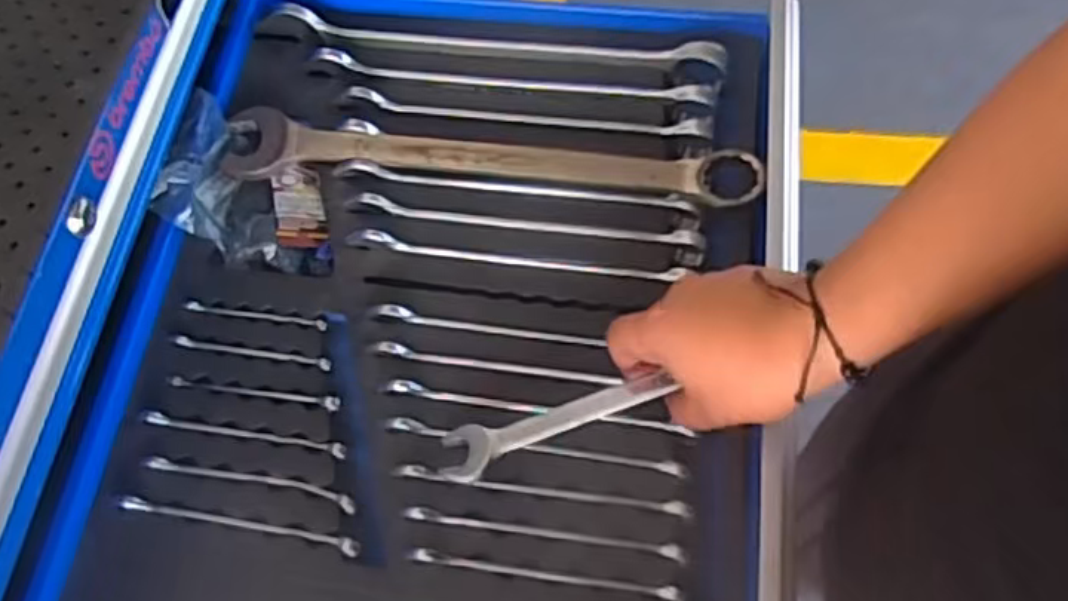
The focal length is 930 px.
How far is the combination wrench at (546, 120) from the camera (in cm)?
65.4
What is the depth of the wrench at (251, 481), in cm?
55.9
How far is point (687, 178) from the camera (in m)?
0.628
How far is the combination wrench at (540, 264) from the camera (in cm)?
60.7
